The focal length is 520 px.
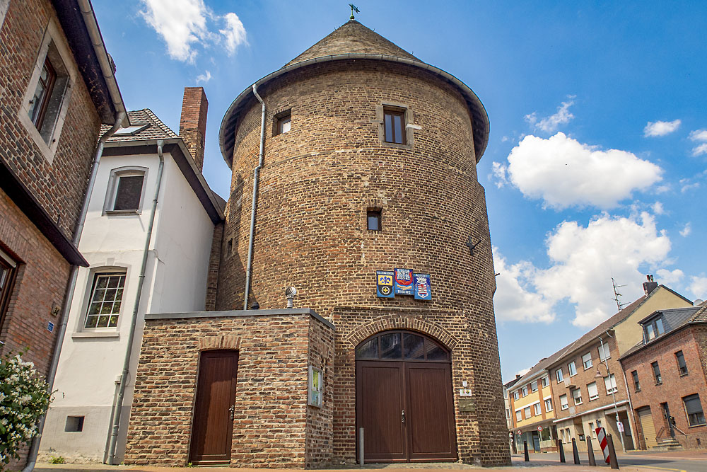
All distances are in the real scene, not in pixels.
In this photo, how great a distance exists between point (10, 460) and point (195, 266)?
335 inches

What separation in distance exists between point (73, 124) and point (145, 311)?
4.95 meters

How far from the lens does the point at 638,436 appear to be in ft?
99.2

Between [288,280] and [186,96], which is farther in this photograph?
[186,96]

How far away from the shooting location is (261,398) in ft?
33.7

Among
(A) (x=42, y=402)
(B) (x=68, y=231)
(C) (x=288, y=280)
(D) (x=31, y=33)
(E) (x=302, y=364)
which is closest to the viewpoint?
(A) (x=42, y=402)

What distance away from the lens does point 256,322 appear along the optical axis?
10953 millimetres

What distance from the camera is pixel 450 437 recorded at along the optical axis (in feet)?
40.3

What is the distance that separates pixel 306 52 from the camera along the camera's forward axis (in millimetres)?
18156

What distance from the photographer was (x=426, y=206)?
14594 mm

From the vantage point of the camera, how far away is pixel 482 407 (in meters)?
12.9

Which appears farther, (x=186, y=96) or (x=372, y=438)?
(x=186, y=96)

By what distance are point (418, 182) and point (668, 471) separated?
30.1ft

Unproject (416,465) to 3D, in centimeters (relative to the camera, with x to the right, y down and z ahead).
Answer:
(141, 511, 1162)

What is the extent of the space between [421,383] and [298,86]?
31.8 ft

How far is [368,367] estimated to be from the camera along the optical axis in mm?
12492

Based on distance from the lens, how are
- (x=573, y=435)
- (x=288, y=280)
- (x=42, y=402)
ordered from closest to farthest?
(x=42, y=402), (x=288, y=280), (x=573, y=435)

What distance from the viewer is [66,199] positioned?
874cm

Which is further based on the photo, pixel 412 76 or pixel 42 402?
pixel 412 76

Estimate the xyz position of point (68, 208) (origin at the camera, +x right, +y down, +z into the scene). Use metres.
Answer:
(-4.84, -0.47, 8.84)

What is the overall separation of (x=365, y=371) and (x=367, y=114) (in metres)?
7.50

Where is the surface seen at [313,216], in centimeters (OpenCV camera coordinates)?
(-109, -52, 1424)

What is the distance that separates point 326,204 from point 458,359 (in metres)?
5.35
